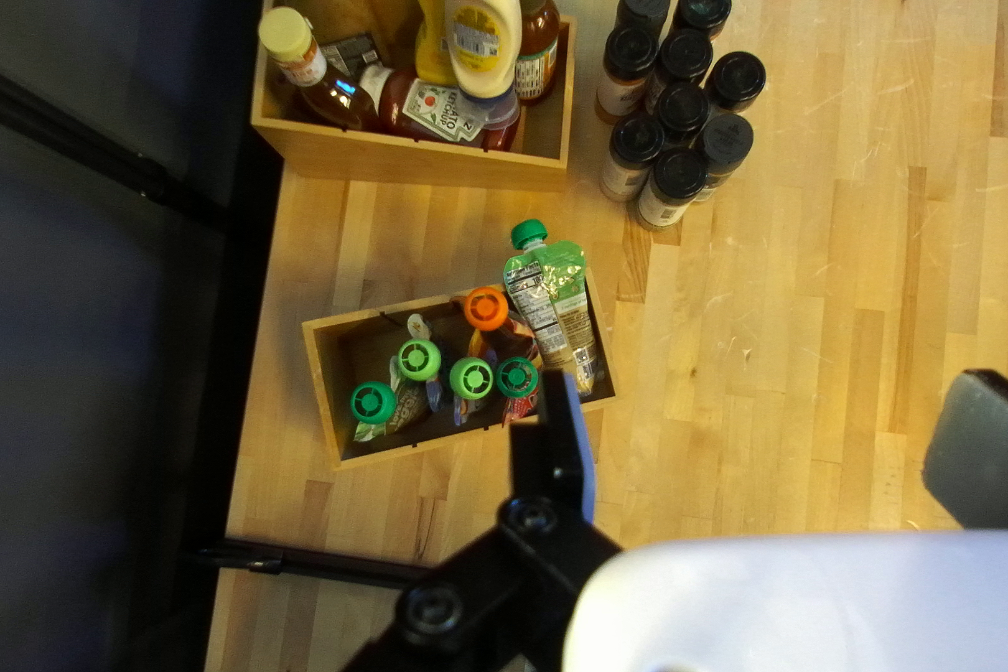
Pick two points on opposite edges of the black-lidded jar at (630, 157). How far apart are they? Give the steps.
Real span: about 3.9 cm
Edges: (609, 146), (650, 167)
Span in pixels = sqrt((650 - 609)^2 + (167 - 146)^2) = 46 px
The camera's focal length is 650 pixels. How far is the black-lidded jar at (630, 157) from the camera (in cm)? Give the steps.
Distance = focal length * real span / span in pixels = 650 * 3.9 / 46 = 55.1 cm
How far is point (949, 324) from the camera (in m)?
0.620
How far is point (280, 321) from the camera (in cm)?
66.2
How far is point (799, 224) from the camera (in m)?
0.638
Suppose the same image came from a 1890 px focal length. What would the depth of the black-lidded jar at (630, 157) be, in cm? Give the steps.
Distance = focal length * real span / span in pixels = 1890 * 3.9 / 46 = 160.2 cm
